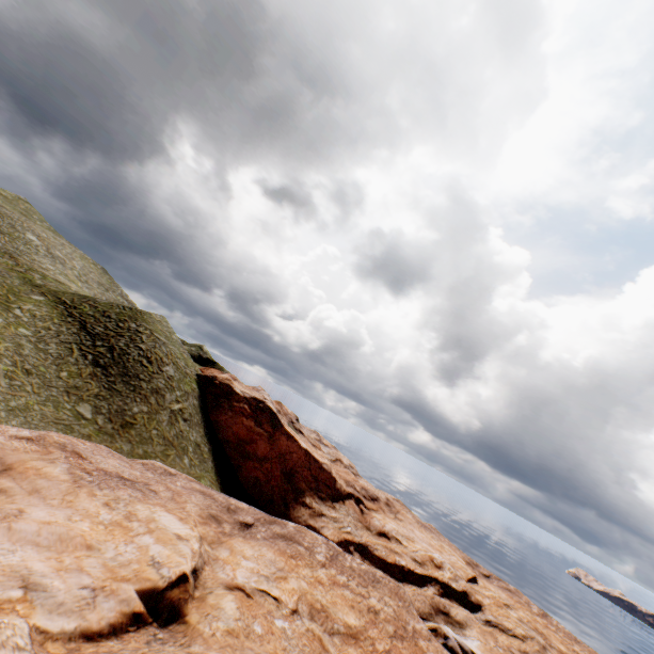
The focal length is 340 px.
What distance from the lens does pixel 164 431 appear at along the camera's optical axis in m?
31.9

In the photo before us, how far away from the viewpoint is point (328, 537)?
3698 cm

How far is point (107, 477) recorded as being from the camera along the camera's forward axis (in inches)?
829

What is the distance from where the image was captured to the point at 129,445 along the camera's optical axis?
27.8 metres

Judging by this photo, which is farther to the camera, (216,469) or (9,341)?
(216,469)

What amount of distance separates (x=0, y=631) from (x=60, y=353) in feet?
81.2

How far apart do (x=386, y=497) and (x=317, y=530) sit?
68.6 feet

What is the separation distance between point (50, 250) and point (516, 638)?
260 ft

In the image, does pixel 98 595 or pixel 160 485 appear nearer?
pixel 98 595

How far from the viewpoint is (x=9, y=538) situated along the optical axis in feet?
46.9

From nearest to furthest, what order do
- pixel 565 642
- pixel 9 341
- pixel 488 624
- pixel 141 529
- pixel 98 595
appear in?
pixel 98 595
pixel 141 529
pixel 9 341
pixel 488 624
pixel 565 642

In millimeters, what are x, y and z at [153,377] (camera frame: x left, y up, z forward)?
(17864, -5259, 35215)

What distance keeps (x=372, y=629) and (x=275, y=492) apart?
61.4 ft

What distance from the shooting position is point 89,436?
25.5m

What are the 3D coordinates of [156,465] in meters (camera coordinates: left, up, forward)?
(12.99, -10.63, 25.94)

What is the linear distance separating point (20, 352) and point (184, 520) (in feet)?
61.4

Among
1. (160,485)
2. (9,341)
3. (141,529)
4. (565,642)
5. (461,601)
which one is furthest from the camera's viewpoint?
(565,642)

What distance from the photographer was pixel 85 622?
12.6 metres

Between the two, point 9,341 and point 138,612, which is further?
point 9,341

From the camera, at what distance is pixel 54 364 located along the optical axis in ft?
94.3

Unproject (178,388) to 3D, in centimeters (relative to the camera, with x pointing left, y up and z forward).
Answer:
(1617, -686, 3732)

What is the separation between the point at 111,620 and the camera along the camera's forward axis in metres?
13.3

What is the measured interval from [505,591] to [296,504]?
135 ft
